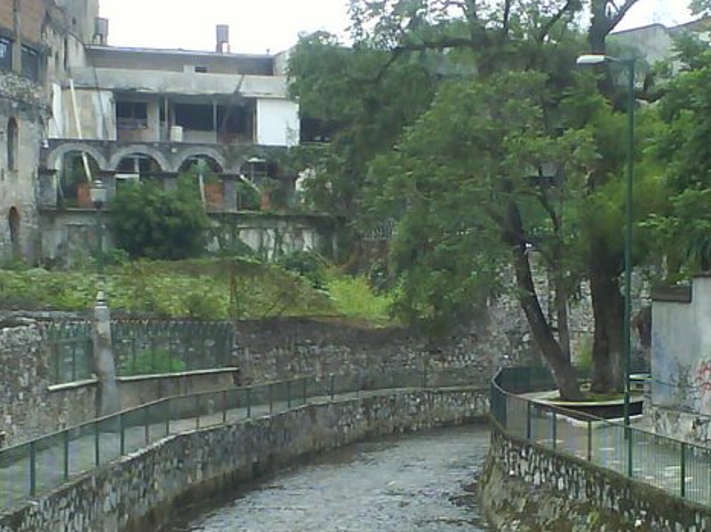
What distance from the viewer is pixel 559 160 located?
105 feet

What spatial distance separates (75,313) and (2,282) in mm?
6139

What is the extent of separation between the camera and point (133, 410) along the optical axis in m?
26.7

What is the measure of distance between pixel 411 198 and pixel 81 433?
43.5 feet

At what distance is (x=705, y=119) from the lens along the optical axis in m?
28.3

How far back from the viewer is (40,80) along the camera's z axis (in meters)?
52.7

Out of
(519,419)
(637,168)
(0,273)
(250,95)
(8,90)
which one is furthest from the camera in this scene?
(250,95)

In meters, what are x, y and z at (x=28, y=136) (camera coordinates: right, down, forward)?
(-12.49, -4.92, 51.09)

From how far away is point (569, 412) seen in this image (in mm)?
31057

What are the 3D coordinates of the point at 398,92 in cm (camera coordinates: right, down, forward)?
(122, -481, 3696)

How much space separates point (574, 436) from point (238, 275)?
23.8 m

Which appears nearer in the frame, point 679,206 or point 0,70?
point 679,206

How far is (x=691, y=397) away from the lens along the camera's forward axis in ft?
81.4

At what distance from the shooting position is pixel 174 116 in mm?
65246

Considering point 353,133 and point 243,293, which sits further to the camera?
point 243,293

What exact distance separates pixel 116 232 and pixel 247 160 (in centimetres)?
1099

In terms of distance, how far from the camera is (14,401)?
25201 millimetres

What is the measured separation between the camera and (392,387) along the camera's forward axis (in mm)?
44891

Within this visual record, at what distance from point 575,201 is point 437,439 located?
450 inches

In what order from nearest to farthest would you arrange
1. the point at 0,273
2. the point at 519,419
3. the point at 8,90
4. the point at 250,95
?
the point at 519,419 → the point at 0,273 → the point at 8,90 → the point at 250,95

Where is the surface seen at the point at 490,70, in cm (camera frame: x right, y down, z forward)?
(359, -516, 3530)

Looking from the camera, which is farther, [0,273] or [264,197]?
[264,197]

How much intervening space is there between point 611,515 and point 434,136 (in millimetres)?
14057
